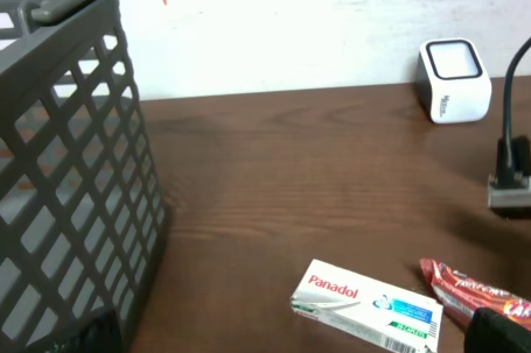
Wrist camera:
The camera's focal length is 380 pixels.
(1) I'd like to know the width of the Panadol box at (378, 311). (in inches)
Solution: 2.1
